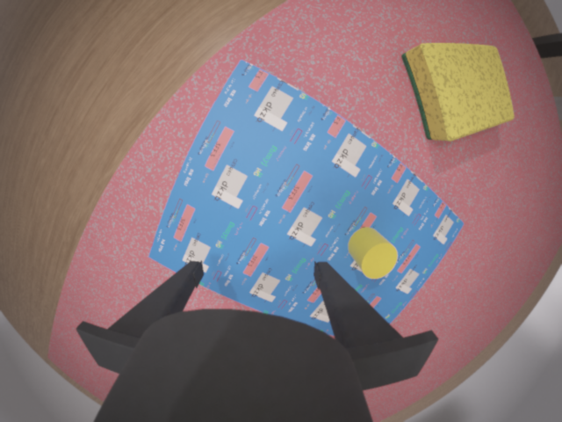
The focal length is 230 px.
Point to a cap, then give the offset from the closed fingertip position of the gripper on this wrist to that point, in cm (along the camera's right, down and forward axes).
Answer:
[372, 252], offset (6.9, -0.8, 0.0)

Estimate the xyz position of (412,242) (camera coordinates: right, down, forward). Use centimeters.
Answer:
(10.6, 2.5, 15.9)

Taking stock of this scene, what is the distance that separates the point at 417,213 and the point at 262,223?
0.12 meters

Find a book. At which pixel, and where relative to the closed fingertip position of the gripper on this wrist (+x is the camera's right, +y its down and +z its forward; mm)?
[295,204], offset (23, -38, 17)

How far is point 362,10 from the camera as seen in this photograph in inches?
4.71

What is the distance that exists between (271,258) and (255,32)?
0.16 metres

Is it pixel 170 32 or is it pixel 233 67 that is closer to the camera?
pixel 233 67

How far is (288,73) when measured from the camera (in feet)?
0.45

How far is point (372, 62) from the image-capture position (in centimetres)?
13.4

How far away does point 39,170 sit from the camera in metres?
0.82

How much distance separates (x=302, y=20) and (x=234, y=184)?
0.13m

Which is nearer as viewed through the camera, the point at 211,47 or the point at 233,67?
the point at 233,67

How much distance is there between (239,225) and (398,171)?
0.12 metres

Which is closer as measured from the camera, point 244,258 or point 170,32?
point 244,258

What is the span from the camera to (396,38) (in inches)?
5.01

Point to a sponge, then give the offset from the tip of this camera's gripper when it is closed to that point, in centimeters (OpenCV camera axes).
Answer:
(458, 88), offset (14.6, -12.5, -1.4)

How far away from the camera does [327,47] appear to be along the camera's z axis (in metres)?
0.13

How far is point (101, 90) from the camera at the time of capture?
0.76 m

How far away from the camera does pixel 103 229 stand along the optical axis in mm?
159

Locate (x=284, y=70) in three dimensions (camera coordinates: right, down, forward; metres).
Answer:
(0.003, -0.097, 0.135)
